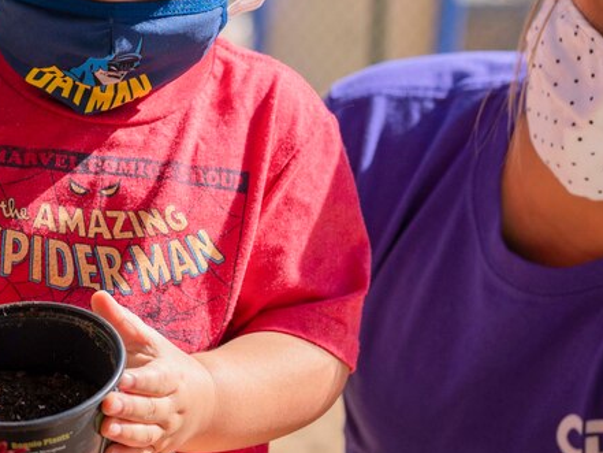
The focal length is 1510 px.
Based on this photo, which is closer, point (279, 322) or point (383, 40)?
point (279, 322)

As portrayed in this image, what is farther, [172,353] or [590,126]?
[590,126]

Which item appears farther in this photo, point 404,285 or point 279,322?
point 404,285

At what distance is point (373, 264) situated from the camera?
7.93 feet

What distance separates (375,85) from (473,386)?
542mm

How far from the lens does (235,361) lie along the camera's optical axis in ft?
5.21

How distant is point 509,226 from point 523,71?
26cm

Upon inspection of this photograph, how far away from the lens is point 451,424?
7.64ft

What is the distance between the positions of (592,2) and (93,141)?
36.1 inches

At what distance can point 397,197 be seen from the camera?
2.42 metres

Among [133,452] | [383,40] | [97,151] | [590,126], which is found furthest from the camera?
[383,40]

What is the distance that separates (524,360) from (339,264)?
0.64 metres

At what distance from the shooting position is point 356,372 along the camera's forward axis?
245 centimetres

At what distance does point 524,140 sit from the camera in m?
2.39

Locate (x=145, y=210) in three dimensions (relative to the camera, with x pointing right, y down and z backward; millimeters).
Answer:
(-171, -18, -1653)

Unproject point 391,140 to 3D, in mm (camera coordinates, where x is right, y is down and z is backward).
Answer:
(146, -140, -2464)

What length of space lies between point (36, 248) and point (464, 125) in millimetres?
1038

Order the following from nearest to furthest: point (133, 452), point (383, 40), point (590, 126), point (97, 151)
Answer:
point (133, 452) → point (97, 151) → point (590, 126) → point (383, 40)

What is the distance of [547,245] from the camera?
2.36 metres

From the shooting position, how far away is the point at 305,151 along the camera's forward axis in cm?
177

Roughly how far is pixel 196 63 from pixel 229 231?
19 cm

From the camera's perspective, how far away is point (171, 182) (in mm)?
1667

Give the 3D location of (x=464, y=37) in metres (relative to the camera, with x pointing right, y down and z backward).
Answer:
(1.31, -1.52, -12.21)
